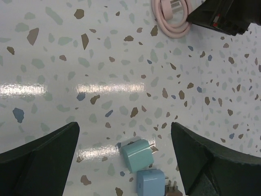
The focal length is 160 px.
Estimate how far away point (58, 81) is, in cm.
24.3
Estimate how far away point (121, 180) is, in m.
0.273
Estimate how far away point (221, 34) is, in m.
0.380
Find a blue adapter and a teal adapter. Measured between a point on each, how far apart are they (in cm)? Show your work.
Blue adapter: at (150, 182), depth ≈ 26.4 cm
Teal adapter: at (138, 155), depth ≈ 25.7 cm
Gap across the image ≈ 5.3 cm
Depth gap = 26.4 - 25.7 = 0.7 cm
Distance = √(gap across the image² + depth gap²) = √(5.3² + 0.7²) = 5.3 cm
